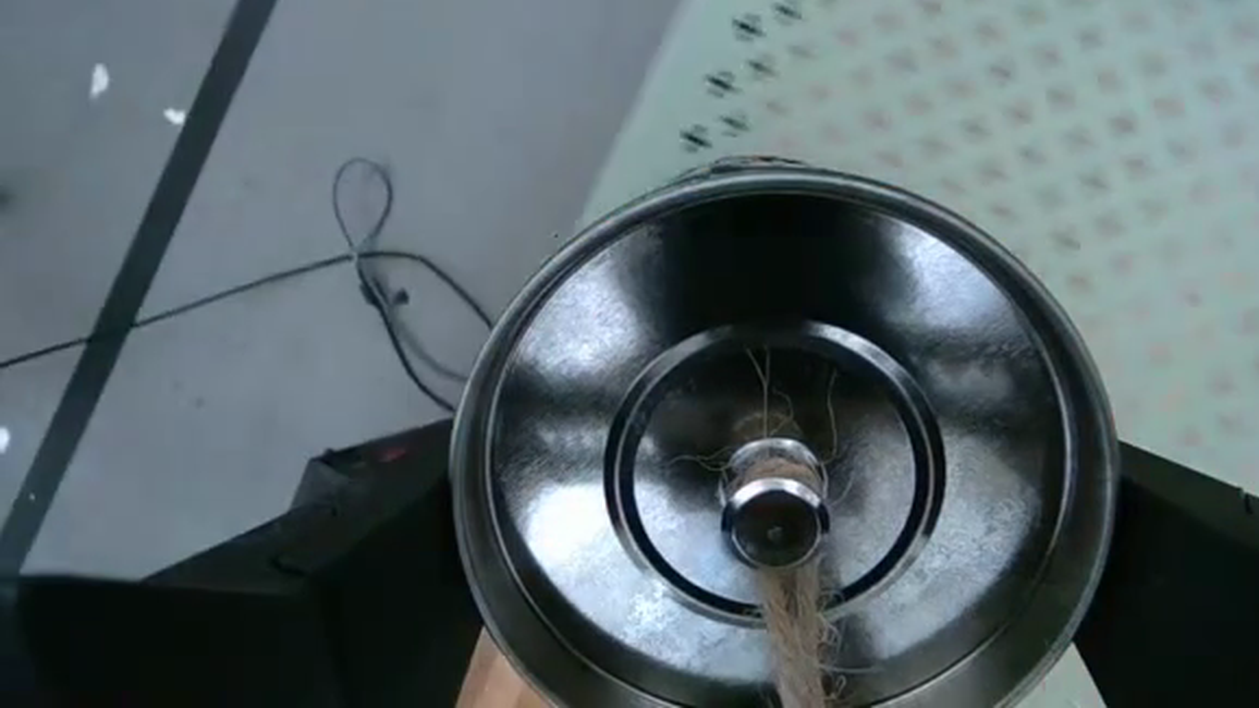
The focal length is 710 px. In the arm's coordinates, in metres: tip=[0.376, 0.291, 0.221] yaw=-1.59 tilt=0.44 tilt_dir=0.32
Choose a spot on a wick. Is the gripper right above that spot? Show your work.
Wick: at (796, 626)
Going straight down, the gripper lands at: (768, 445)
Offset right in the picture ≈ 0.004 m
Offset up in the picture ≈ -0.021 m
Picture right, in the arm's axes = (cos(yaw), sin(yaw)) = (cos(-1.59), sin(-1.59)) = (-0.019, -1.000)
Picture up, in the arm's axes = (-sin(yaw), cos(yaw)) = (1.000, -0.019)
Move = offset right × picture right + offset up × picture up = 0.004 × (-0.019, -1.000) + (-0.021) × (1.000, -0.019) = (-0.021, -0.004) m
Goal = tip + move = (0.376, 0.291) + (-0.021, -0.004) = (0.355, 0.287) m
Length of the move = √((-0.021)² + (-0.004)²) = 0.021 m
Lined up (within 0.02 m)? 0.021 ≥ 0.02, so no
